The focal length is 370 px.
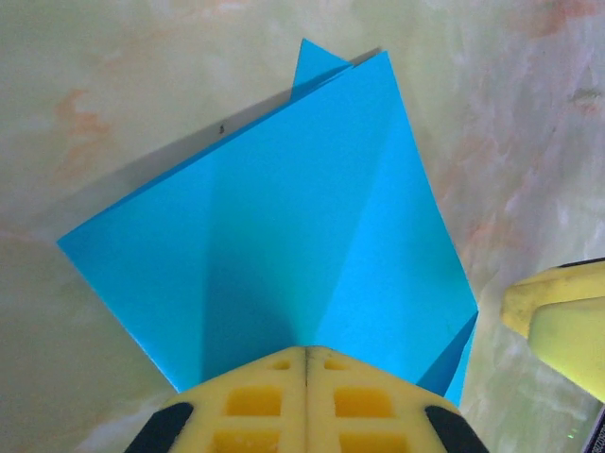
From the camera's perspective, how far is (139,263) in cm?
7.1

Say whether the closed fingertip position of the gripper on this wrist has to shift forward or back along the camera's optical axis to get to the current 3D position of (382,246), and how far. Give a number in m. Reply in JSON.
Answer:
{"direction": "forward", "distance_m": 0.019}

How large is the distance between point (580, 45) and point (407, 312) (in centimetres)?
20.5

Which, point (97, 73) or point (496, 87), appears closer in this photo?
point (97, 73)

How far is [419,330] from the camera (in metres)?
0.13

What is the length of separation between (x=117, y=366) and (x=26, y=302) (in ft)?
0.07

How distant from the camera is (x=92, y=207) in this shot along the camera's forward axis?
6.8cm

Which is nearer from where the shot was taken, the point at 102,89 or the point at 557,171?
the point at 102,89

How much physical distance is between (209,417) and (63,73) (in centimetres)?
6.3

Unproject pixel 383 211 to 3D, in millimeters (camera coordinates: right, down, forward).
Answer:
(25, -4, 113)

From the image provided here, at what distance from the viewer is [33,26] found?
0.06 metres

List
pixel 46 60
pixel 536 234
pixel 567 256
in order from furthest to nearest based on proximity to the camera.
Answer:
1. pixel 567 256
2. pixel 536 234
3. pixel 46 60

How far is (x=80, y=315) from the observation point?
0.07 m

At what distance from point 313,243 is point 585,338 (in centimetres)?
7.9

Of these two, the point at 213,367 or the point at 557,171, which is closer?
the point at 213,367

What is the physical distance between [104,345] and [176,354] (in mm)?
14

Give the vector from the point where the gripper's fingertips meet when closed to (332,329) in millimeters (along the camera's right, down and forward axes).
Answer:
(7, -1, 8)

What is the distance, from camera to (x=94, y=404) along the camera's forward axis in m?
0.07

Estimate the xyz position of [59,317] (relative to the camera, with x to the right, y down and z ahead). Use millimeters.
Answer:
(-44, 16, 66)

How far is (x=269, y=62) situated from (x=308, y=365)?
0.07 metres

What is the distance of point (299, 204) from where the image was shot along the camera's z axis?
0.09 m

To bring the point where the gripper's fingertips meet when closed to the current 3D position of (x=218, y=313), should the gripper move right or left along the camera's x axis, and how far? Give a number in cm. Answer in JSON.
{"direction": "left", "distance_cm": 2.0}

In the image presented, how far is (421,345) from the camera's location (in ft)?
0.43

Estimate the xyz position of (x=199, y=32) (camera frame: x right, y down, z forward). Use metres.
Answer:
(-0.021, -0.040, 0.077)

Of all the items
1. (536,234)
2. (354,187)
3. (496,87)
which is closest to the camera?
(354,187)

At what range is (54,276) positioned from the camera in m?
0.07

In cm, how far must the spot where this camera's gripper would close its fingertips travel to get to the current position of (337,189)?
4.1
